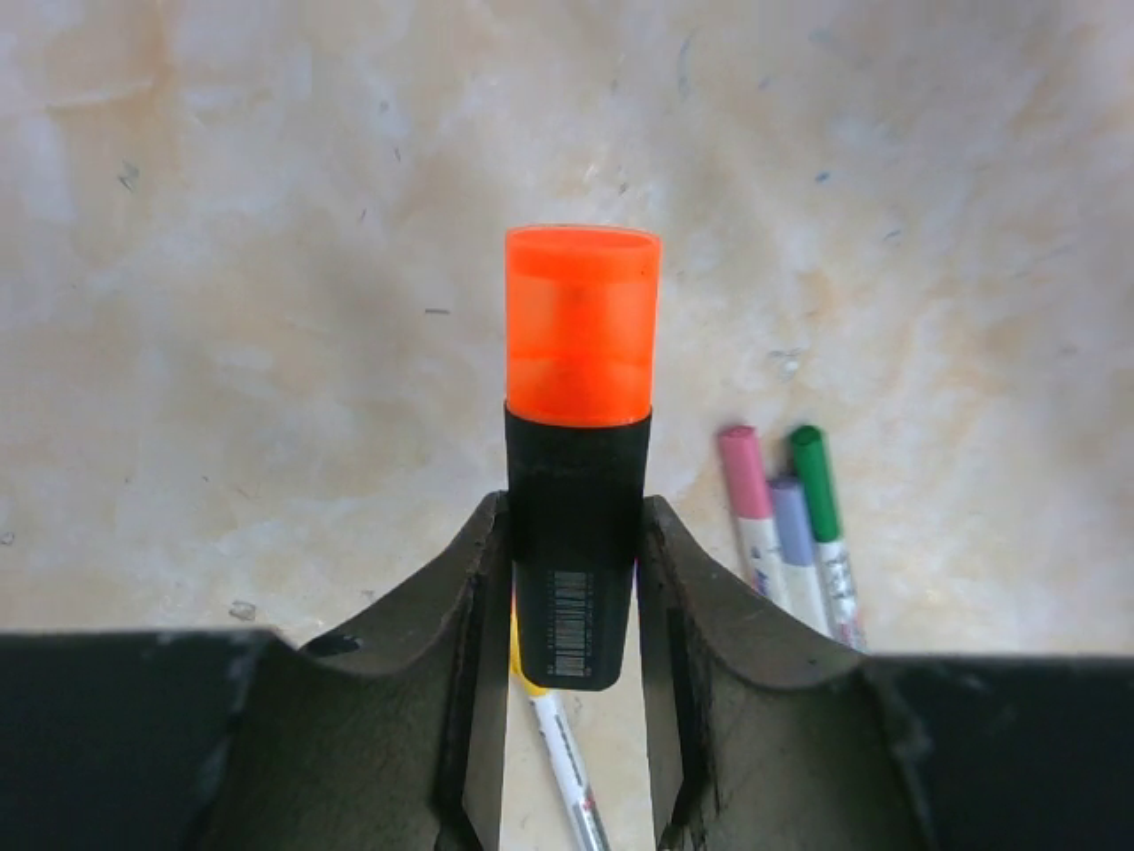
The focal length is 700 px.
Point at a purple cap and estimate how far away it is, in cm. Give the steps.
Location: (789, 504)
Endpoints: (784, 477), (801, 564)
Size in the image = sqrt((801 - 784)^2 + (564 - 477)^2) = 89 px
True size: about 3.2 cm
Depth = focal length * true size / size in the image = 700 * 3.2 / 89 = 25.2 cm
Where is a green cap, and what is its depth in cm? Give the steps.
Location: (808, 447)
Endpoints: (804, 425), (826, 540)
Size in the image = sqrt((826 - 804)^2 + (540 - 425)^2) = 117 px
True size: about 4.2 cm
Depth = focal length * true size / size in the image = 700 * 4.2 / 117 = 25.1 cm
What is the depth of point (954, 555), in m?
0.278
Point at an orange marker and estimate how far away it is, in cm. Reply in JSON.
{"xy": [580, 284], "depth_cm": 10.9}
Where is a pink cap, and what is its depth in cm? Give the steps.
Location: (750, 497)
Endpoints: (735, 428), (754, 518)
Size in the image = sqrt((754 - 735)^2 + (518 - 428)^2) = 92 px
True size: about 3.2 cm
Depth = focal length * true size / size in the image = 700 * 3.2 / 92 = 24.3 cm
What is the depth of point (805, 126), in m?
0.220
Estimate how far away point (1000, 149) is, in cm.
24.3
